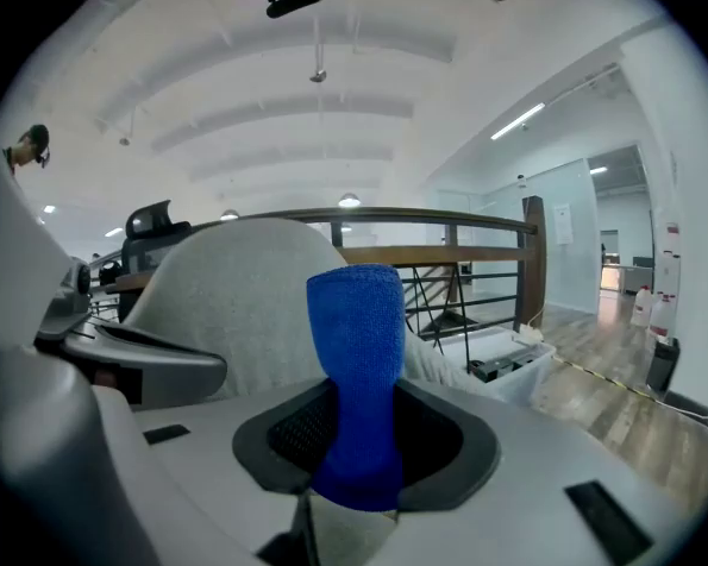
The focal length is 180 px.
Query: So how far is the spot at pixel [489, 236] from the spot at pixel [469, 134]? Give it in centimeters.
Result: 250.0 centimeters
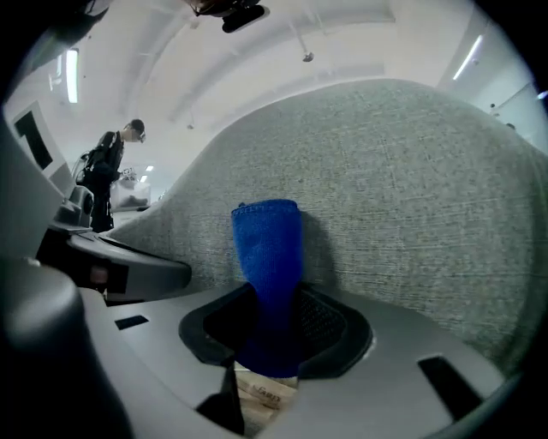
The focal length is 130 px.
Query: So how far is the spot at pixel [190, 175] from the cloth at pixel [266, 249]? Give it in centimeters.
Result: 13.7 centimeters
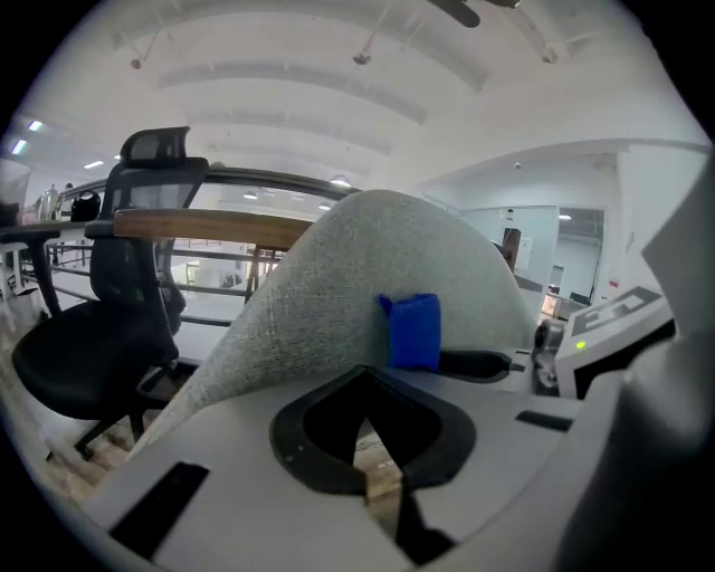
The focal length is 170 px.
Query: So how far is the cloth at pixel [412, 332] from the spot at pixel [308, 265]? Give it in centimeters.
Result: 9.6 centimeters
